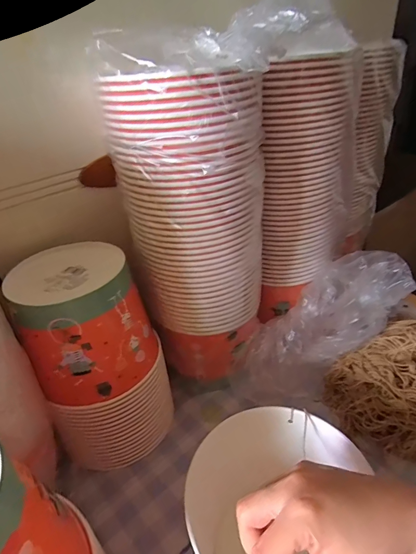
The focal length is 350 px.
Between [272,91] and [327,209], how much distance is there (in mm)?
183

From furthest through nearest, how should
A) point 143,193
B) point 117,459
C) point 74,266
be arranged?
point 117,459
point 74,266
point 143,193

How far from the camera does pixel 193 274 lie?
415 mm

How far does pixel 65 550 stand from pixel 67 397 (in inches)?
6.71

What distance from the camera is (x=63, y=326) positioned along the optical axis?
346 mm

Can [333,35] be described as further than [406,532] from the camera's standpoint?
Yes

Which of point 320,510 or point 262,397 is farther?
point 262,397

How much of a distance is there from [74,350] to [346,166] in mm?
417

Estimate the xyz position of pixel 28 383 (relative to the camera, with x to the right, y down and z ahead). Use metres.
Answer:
(-0.175, 0.105, 0.347)

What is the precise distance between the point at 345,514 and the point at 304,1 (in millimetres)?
491

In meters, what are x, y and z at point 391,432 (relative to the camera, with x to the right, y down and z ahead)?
(0.230, 0.194, 0.444)

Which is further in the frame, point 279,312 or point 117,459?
point 279,312

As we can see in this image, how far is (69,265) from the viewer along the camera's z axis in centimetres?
41.3

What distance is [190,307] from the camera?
1.467ft

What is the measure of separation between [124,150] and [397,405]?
0.45 metres

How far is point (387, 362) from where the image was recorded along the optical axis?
494 mm

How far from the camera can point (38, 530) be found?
0.717 ft

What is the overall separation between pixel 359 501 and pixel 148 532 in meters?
0.28

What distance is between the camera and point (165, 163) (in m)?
0.35

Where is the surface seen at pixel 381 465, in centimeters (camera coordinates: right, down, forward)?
(21.7, 23.6, 44.3)

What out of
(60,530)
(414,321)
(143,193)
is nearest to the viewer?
(60,530)

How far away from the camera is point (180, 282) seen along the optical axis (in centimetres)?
42.7

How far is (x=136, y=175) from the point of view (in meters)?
0.37
